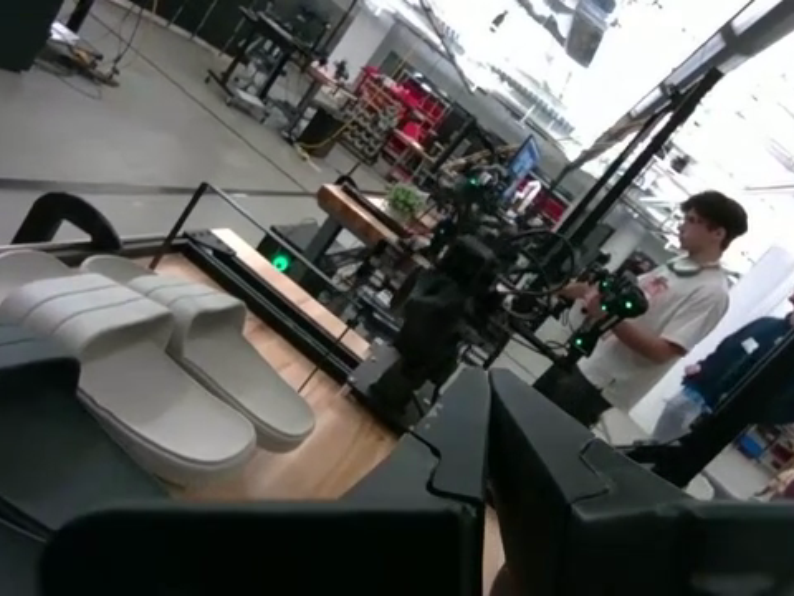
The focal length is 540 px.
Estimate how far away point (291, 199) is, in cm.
424.0
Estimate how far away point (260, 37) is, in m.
5.030
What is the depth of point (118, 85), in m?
3.824
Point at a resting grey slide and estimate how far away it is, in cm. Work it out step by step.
Pixel: (209, 346)
Opposite edges: (140, 265), (310, 432)
Size in the image = sqrt((310 - 140)^2 + (432 - 265)^2) = 238 px
True size: about 23.8 cm
Depth = focal length * true size / size in the image = 540 * 23.8 / 238 = 54.0 cm
